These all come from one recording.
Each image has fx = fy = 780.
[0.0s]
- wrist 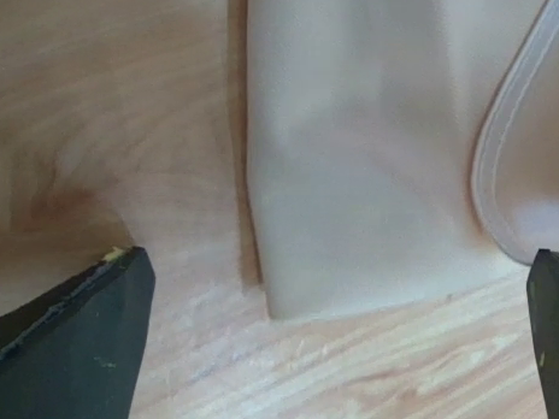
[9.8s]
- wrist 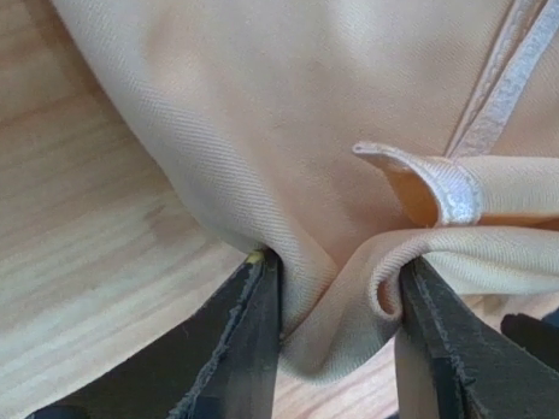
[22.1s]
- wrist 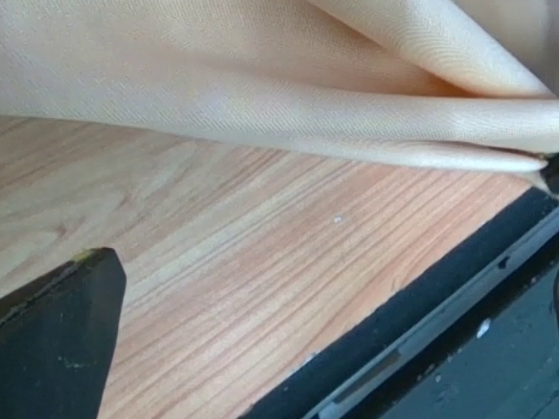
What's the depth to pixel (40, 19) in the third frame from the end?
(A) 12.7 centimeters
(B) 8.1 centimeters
A
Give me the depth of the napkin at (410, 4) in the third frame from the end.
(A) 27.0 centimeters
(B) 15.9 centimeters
B
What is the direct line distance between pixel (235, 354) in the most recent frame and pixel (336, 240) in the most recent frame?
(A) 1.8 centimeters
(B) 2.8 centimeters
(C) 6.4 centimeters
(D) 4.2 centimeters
D
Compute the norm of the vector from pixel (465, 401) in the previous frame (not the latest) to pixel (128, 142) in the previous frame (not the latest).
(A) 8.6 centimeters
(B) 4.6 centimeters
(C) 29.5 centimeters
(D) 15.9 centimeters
A
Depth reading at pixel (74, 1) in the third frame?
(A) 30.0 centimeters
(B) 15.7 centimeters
B
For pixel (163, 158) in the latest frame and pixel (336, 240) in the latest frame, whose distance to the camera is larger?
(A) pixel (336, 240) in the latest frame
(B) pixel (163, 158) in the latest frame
A
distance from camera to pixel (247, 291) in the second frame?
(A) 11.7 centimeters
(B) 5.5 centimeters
A
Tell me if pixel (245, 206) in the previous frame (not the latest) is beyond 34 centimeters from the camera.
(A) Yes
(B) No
B
